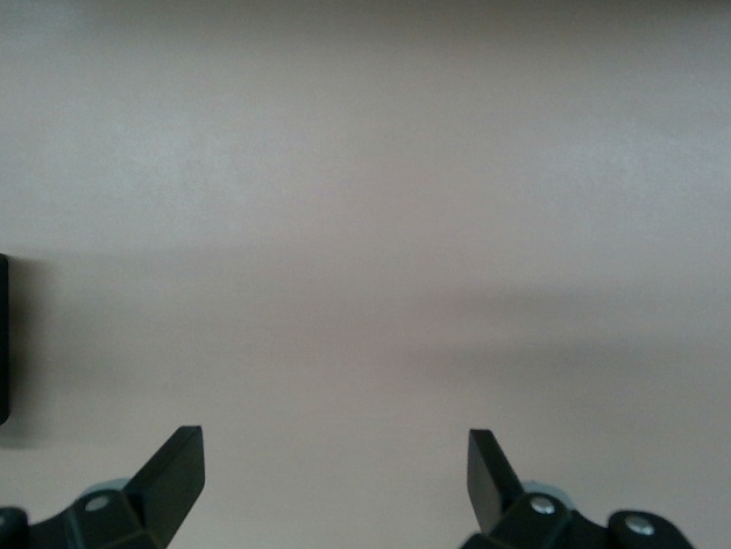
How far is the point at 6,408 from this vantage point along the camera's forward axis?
56.5cm

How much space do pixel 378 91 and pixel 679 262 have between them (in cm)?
42.1

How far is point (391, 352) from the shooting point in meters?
0.565

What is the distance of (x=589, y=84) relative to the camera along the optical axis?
1.709 feet

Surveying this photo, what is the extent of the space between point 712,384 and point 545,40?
0.475 metres

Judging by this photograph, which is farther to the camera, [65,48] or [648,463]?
[648,463]

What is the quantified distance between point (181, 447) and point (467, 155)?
18.80 inches

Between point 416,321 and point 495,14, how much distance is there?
37.0 centimetres

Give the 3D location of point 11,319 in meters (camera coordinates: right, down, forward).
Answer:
(-0.448, 0.057, 0.569)

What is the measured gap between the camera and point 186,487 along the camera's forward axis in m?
0.137

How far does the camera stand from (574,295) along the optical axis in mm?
552

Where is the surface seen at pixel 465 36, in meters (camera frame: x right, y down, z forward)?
(0.115, -0.275, 0.517)

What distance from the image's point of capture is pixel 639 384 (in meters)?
0.564

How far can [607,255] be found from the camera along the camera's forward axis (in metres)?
0.545

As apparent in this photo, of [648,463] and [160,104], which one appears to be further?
[648,463]

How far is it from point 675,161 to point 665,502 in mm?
440

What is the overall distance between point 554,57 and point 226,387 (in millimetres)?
564

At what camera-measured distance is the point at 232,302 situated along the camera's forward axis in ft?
1.840

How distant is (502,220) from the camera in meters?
0.542

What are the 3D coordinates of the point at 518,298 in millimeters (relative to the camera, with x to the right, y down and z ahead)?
(189, 30, 554)
